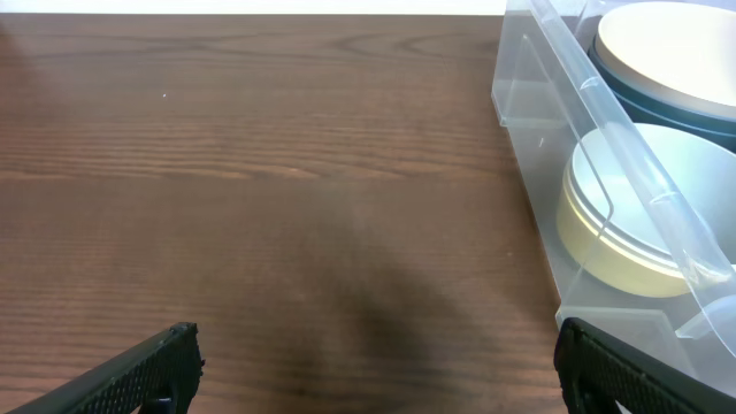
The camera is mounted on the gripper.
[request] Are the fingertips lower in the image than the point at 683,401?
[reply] No.
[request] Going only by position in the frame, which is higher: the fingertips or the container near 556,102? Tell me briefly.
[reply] In the frame, the container near 556,102 appears higher than the fingertips.
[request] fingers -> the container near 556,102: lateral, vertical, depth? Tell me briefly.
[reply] Go 12.4 cm right, 2.6 cm up and 18.1 cm forward.
